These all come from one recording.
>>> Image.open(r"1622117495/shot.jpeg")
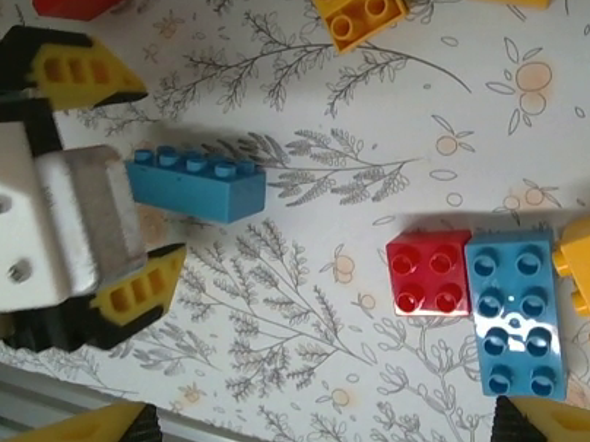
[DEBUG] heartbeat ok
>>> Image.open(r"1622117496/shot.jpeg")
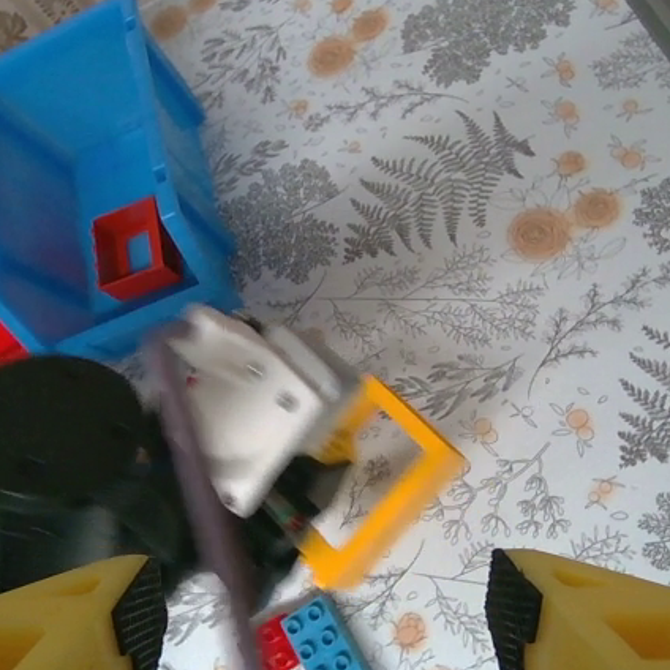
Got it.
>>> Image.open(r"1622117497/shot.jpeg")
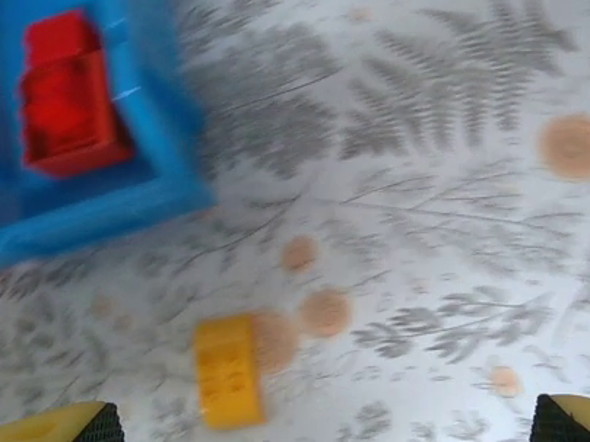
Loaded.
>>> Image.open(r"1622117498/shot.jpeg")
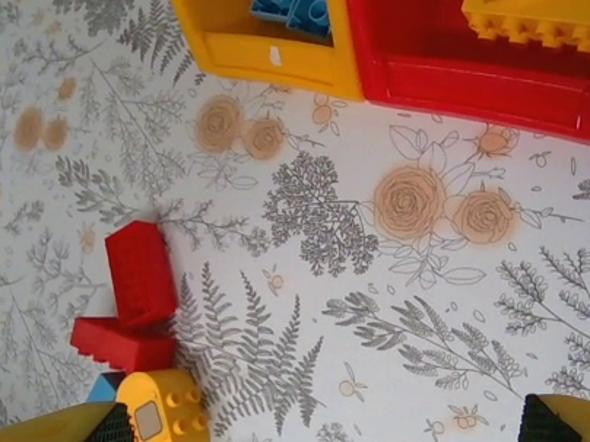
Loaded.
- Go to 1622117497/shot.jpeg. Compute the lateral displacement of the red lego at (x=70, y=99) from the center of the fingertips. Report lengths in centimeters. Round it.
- Left: 15cm
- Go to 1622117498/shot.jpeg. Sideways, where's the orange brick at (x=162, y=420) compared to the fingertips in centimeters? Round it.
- Left: 9cm
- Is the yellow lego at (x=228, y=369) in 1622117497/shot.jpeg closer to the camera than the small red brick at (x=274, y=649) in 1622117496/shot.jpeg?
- Yes
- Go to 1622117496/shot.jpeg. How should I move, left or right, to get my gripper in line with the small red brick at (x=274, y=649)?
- Left
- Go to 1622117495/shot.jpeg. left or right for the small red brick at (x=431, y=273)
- Right
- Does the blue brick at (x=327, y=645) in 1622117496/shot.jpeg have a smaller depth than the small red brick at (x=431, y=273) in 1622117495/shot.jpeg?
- No
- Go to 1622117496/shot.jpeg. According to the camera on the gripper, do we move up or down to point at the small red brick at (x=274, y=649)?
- Down
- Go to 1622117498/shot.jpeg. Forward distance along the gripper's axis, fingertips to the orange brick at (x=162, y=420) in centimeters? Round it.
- 17cm
